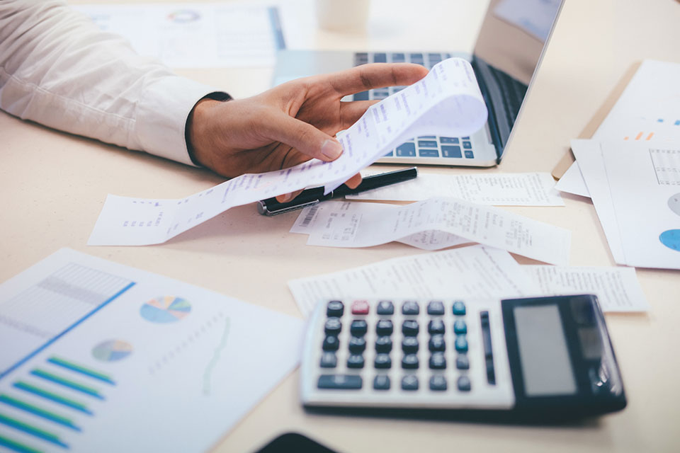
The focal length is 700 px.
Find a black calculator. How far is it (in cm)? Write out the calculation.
Pixel: (462, 357)
Endpoints: (304, 354), (615, 359)
Size in pixels = √((615 − 304)² + (359 − 354)²) = 311 px
True size ≈ 18.5 cm
Depth = focal length × true size ÷ size in pixels = 700 × 18.5 ÷ 311 = 41.6 cm
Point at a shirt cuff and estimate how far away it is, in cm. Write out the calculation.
Pixel: (167, 117)
Endpoints: (150, 153), (184, 78)
Size in pixels = √((184 − 150)² + (153 − 78)²) = 82 px
True size ≈ 6.9 cm
Depth = focal length × true size ÷ size in pixels = 700 × 6.9 ÷ 82 = 58.9 cm
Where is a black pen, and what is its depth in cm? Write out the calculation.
Pixel: (335, 194)
Endpoints: (257, 211), (417, 171)
Size in pixels = √((417 − 257)² + (211 − 171)²) = 165 px
True size ≈ 13.0 cm
Depth = focal length × true size ÷ size in pixels = 700 × 13.0 ÷ 165 = 55.2 cm
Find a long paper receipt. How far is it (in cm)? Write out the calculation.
Pixel: (360, 148)
Endpoints: (91, 245), (479, 92)
Size in pixels = √((479 − 91)² + (245 − 92)²) = 417 px
True size ≈ 30.7 cm
Depth = focal length × true size ÷ size in pixels = 700 × 30.7 ÷ 417 = 51.5 cm
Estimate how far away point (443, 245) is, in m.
0.508
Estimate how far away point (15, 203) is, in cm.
53.9
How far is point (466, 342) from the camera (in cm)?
42.1
